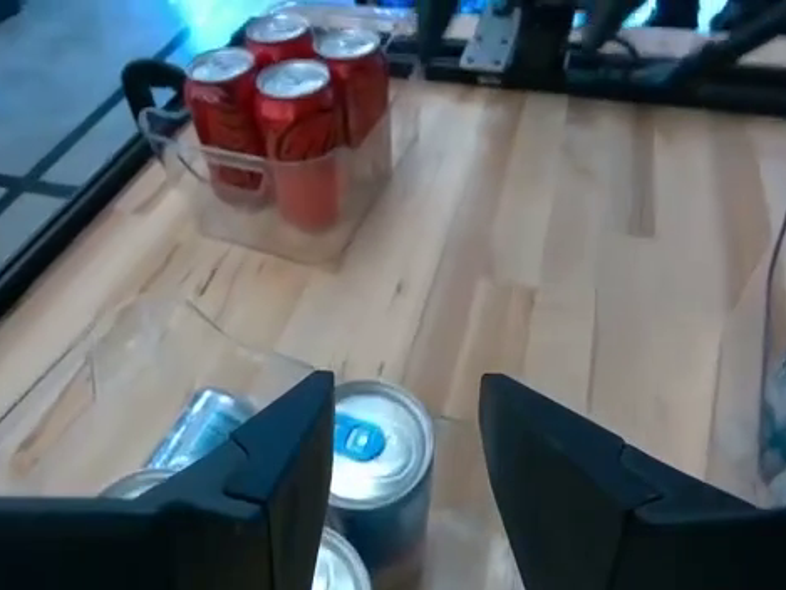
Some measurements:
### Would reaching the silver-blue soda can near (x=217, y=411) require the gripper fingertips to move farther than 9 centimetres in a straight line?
Yes

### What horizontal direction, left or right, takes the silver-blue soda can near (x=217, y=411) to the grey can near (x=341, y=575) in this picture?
Right

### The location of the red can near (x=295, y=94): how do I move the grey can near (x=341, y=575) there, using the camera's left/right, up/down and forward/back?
4.0 centimetres to the left / 23.6 centimetres up / 22.0 centimetres forward

